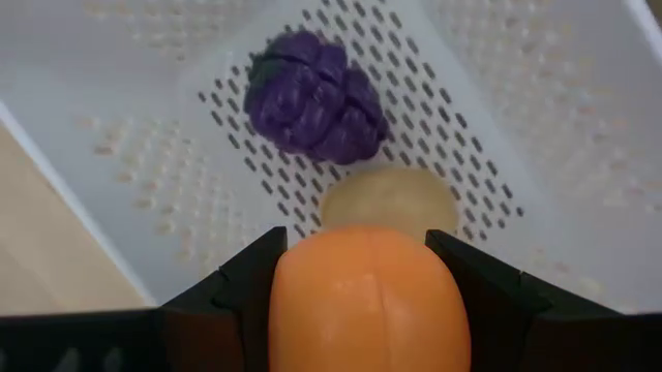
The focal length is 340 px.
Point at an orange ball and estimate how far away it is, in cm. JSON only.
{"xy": [368, 315], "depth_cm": 7.1}
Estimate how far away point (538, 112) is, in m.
0.159
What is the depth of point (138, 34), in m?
0.152
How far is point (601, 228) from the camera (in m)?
0.170
